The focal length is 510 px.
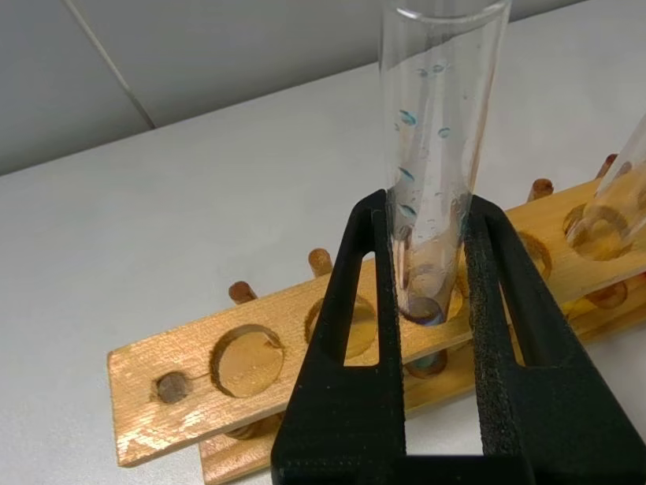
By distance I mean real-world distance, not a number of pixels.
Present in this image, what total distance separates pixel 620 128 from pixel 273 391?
0.248 meters

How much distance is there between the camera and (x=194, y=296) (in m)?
0.276

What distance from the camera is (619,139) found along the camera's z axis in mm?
270

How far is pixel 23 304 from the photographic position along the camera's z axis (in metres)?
0.294

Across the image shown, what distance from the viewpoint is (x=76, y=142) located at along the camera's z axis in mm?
349

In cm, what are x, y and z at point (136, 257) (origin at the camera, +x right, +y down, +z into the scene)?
(-10.2, 0.8, 29.5)

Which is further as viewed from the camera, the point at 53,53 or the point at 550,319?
the point at 53,53

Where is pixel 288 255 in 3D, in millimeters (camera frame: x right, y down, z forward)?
(-17, 7, 276)

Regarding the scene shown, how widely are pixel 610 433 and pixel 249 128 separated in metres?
0.291

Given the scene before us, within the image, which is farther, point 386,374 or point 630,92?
point 630,92

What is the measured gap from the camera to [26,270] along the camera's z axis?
12.02 inches

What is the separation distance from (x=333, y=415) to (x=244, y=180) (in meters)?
0.244

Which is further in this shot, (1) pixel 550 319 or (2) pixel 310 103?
(2) pixel 310 103

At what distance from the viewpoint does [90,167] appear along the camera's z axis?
0.335 m

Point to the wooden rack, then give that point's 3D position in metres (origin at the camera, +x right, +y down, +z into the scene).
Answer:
(198,358), at (-0.038, 0.035, 0.162)

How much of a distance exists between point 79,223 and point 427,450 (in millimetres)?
234

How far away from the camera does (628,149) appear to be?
130 mm

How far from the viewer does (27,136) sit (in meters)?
0.336
